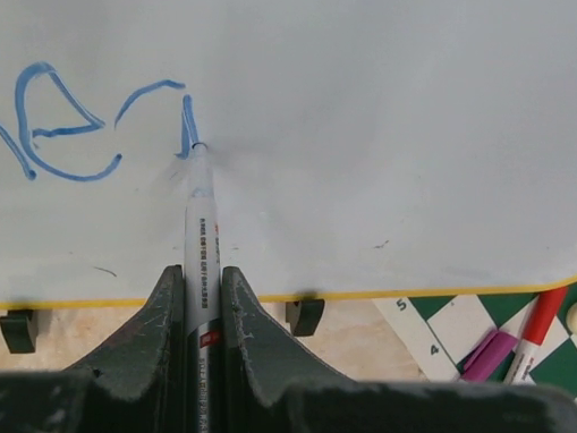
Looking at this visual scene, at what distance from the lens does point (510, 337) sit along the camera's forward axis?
0.33m

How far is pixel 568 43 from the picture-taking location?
0.17 meters

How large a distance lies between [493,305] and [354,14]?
0.799 ft

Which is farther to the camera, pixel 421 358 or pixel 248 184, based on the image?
pixel 421 358

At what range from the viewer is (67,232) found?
0.20 m

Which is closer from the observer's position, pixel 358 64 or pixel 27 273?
pixel 358 64

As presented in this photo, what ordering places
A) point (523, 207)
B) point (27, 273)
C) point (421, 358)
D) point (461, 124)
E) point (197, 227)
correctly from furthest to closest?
1. point (421, 358)
2. point (523, 207)
3. point (27, 273)
4. point (461, 124)
5. point (197, 227)

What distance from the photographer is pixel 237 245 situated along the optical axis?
0.23m

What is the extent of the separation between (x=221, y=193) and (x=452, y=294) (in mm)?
169

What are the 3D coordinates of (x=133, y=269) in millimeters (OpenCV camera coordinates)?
(-74, 25, 226)

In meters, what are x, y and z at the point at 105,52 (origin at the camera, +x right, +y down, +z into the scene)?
(-0.054, -0.049, 0.139)

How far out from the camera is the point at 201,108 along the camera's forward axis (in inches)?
6.37

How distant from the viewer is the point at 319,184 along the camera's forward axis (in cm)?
20.3

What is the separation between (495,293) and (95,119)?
253mm

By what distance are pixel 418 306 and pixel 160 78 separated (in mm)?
228

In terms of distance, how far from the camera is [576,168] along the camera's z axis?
8.79 inches

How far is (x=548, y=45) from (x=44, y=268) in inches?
8.51

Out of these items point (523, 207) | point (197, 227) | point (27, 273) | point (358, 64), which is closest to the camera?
point (197, 227)

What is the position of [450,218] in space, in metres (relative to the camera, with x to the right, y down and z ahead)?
(0.073, 0.001, 0.237)

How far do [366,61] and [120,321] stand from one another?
0.639ft

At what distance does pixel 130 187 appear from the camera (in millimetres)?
183

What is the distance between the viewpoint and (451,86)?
17.5cm

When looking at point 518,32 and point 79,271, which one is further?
point 79,271
